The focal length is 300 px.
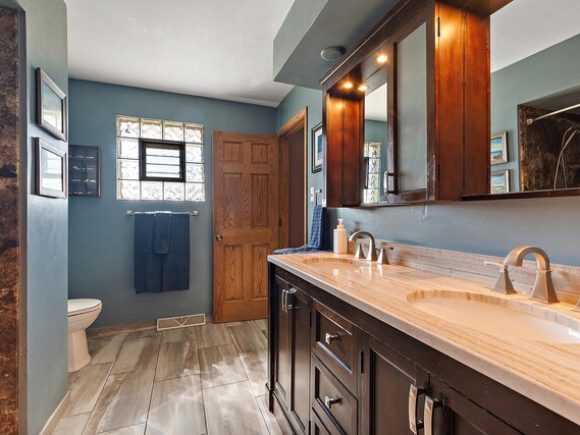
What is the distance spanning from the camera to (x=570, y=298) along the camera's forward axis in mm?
809

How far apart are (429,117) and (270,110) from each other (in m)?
2.69

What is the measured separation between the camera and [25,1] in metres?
1.36

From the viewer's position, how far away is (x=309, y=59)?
1766mm

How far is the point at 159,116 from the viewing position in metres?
3.07

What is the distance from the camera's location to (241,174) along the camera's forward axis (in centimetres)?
324

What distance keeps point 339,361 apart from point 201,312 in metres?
2.53

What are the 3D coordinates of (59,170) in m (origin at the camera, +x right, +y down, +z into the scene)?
(-1.32, -0.27, 1.70)

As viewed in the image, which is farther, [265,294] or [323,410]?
[265,294]

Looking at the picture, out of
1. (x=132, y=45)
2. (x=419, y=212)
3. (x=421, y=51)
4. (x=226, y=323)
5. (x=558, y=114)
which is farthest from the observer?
(x=226, y=323)

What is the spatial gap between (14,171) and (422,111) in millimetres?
1769

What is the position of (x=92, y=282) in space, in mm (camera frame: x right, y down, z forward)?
(-1892, 623, 2846)

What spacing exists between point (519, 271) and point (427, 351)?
53 cm

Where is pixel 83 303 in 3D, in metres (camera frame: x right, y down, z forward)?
(-1.67, 0.69, 2.40)

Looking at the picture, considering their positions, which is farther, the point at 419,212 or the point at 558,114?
the point at 419,212

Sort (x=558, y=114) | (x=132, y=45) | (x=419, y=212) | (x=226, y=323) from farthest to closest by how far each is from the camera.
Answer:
(x=226, y=323) > (x=132, y=45) > (x=419, y=212) > (x=558, y=114)

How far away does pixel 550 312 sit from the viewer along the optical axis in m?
0.75

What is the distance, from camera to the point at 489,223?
1073 mm

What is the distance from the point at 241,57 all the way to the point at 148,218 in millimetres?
1734

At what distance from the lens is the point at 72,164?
2.77 meters

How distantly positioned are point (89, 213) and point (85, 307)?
3.23 feet

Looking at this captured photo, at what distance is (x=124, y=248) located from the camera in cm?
295

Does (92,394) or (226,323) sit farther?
(226,323)
